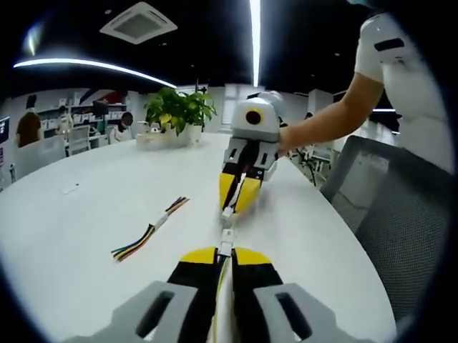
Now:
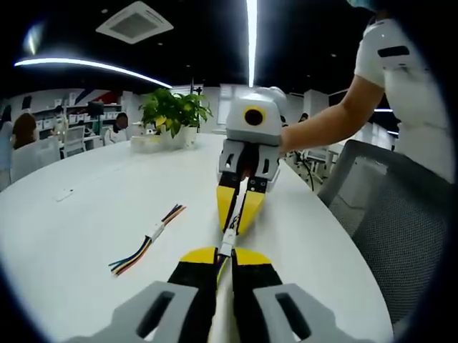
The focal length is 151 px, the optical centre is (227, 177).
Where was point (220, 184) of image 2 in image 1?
[223, 171]
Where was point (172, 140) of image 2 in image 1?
[177, 138]
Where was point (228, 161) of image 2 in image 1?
[232, 155]
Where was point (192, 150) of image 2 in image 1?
[196, 148]
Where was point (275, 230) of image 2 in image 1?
[275, 221]
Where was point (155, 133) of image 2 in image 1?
[160, 131]
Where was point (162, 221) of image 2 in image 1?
[166, 211]
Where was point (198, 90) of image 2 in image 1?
[203, 89]
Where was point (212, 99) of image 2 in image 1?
[217, 98]
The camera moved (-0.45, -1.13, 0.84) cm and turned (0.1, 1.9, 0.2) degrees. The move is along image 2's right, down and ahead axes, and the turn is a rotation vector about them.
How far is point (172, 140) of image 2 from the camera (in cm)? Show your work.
Match in image 1: (177, 138)
Lens distortion: small
Corrected for the turn = (177, 138) rotated by (-0.1, -1.9, -0.2) degrees = (171, 138)
Shift in y = 138 - 140 = -2 px, too small to triangulate
Estimated depth ≈ 69.7 cm
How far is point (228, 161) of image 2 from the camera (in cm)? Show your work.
Match in image 1: (232, 155)
Lens distortion: small
Corrected for the turn = (232, 155) rotated by (-0.1, -1.9, -0.2) degrees = (227, 155)
Shift in y = 155 - 161 = -6 px, too small to triangulate
Estimated depth ≈ 19.6 cm
